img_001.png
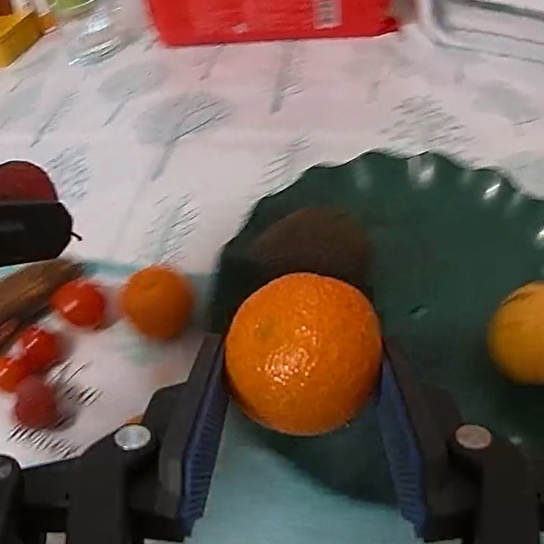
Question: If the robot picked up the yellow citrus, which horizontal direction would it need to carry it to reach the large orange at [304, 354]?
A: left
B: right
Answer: A

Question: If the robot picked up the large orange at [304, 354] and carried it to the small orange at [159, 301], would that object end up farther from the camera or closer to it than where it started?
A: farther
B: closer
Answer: A

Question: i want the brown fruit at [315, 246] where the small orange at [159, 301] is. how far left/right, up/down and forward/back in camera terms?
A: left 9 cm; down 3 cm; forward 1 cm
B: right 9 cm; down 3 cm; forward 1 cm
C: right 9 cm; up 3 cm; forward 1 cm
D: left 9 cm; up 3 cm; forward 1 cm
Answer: A

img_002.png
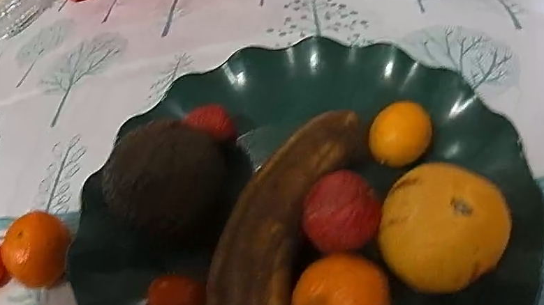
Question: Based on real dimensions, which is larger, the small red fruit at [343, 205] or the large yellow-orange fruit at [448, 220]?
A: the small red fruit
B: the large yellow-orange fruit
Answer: B

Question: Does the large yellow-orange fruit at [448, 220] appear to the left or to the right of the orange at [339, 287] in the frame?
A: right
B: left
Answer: A

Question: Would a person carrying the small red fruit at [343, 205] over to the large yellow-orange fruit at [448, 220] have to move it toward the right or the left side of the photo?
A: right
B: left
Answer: A

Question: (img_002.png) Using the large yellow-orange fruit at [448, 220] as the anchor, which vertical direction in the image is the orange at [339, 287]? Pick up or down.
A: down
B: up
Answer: A

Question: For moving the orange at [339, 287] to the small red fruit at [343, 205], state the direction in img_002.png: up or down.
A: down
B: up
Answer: B

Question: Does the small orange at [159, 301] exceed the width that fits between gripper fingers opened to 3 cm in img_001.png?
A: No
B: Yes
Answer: B

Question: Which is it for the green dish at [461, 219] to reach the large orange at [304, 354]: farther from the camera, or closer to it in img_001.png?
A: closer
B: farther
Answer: A

